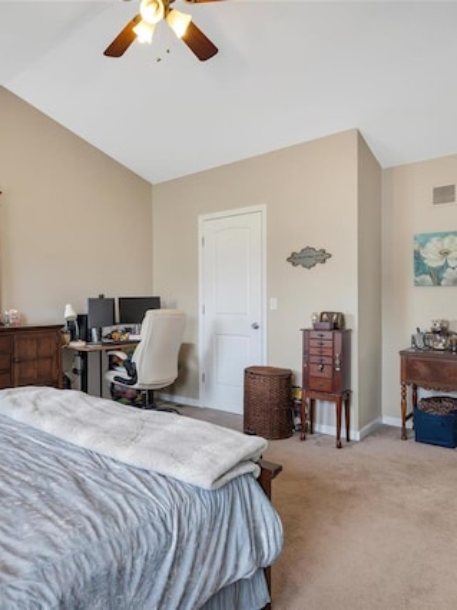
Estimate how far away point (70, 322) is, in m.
4.465
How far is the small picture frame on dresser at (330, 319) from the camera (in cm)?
374.7
